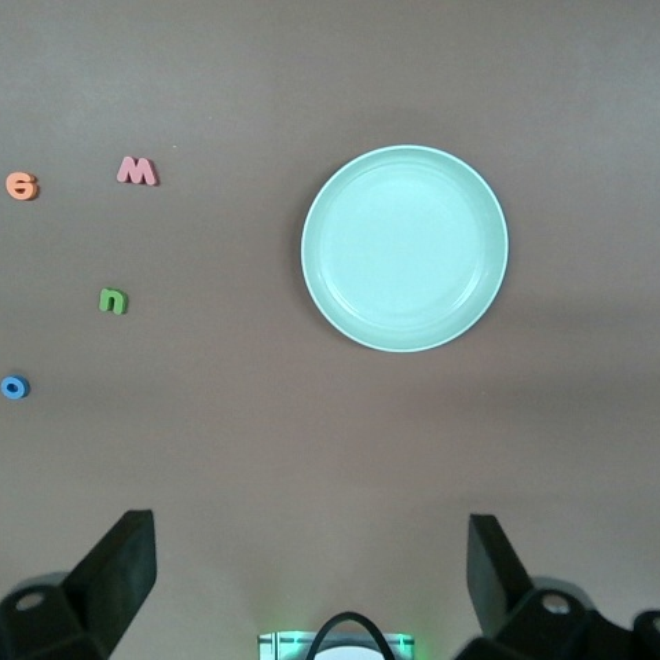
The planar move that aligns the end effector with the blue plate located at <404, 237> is 67 millimeters right and 111 millimeters up.
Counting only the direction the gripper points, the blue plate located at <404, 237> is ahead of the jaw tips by 376 millimeters.
